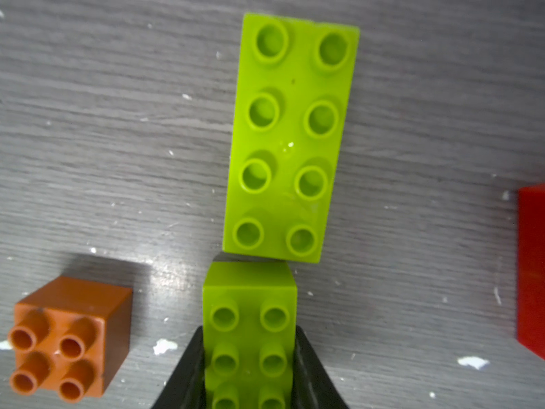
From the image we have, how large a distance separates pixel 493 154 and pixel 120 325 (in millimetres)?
152

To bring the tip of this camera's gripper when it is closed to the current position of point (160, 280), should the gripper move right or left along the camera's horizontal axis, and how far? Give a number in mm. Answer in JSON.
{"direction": "left", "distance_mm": 38}

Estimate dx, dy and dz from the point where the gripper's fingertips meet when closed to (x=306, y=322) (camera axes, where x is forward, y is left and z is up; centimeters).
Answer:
(0.4, -2.2, 0.4)

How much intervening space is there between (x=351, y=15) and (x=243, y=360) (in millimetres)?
113

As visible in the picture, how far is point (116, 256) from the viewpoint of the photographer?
0.289ft

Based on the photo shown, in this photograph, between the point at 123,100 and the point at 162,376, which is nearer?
the point at 123,100

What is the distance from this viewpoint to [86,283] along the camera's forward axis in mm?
87

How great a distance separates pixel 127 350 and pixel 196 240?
0.056 meters

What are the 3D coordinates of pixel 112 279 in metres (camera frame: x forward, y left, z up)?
(0.090, 0.067, -0.030)

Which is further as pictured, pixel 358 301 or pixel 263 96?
pixel 358 301

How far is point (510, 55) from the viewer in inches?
3.35

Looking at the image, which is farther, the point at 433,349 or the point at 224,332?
the point at 433,349

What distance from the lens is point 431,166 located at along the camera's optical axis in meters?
0.090

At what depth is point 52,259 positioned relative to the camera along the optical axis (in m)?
0.087

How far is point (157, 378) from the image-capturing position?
0.099 meters

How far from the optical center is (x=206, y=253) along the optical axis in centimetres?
9.0

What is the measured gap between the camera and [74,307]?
0.075 m

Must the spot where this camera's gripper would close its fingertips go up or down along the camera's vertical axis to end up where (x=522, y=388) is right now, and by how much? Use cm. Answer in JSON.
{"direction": "down", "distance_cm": 2.4}

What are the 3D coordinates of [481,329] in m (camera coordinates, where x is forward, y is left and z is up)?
(0.104, -0.087, -0.049)

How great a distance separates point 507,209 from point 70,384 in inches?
6.77

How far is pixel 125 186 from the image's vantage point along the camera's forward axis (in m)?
0.084

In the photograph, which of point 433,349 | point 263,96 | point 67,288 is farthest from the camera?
point 433,349

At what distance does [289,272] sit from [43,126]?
0.342 feet

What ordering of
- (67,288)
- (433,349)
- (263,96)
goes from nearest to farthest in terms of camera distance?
(263,96) < (67,288) < (433,349)

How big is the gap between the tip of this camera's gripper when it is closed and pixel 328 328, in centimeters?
3.2

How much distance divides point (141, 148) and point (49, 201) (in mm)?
43

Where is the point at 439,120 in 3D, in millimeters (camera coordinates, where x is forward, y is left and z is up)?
(88, -59, 28)
